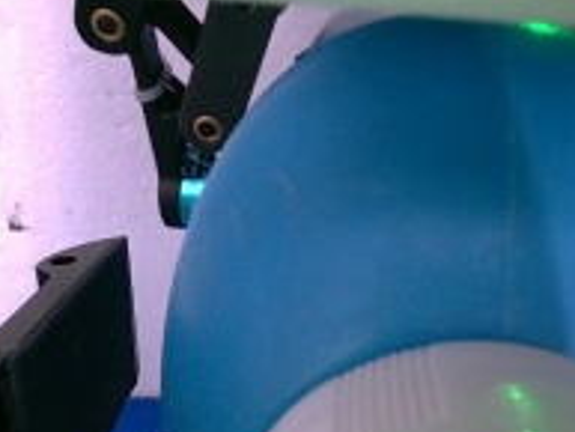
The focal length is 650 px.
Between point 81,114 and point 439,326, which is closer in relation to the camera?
point 439,326

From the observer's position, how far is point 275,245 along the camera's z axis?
66 mm

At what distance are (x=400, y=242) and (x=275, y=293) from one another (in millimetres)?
15

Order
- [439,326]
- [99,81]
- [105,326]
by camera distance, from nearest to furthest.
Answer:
[439,326], [105,326], [99,81]

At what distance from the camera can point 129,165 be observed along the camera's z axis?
0.28m

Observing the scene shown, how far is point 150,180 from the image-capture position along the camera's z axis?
286 mm

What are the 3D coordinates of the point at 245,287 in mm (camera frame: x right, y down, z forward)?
(-4, 8, 70)

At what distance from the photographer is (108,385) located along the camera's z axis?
101 millimetres

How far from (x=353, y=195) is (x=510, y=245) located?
0.01 m

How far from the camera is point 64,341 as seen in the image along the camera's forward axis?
8.8 centimetres

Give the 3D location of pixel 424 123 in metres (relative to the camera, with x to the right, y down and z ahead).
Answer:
(0.013, -0.009, 0.062)

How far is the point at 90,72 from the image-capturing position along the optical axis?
27.7 cm

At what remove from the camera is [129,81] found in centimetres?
27.8

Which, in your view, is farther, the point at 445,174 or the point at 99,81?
the point at 99,81

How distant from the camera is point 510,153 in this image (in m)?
0.06

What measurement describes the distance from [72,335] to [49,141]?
0.695ft

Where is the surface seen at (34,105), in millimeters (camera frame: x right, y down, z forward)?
(-107, -46, 280)

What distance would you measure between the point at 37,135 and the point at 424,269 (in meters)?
0.26

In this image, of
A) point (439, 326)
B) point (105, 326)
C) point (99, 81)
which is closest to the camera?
point (439, 326)

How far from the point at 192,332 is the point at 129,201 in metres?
0.23

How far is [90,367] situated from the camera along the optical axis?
0.312 ft

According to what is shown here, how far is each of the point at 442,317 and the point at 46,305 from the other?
5.7cm
